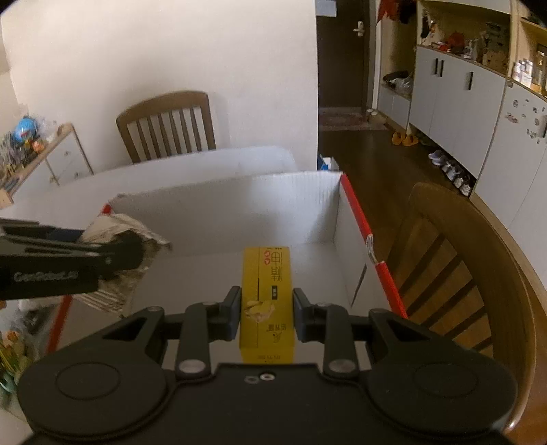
I'd like to know which is nearer the camera: the wooden chair at (462, 274) or the yellow carton at (267, 291). The yellow carton
closest to cam between the spot at (351, 130) and the spot at (351, 180)? The spot at (351, 180)
Estimate the distance between the camera and the spot at (319, 294). 28.1 cm
What's the depth to the spot at (144, 109)? 95.3 cm
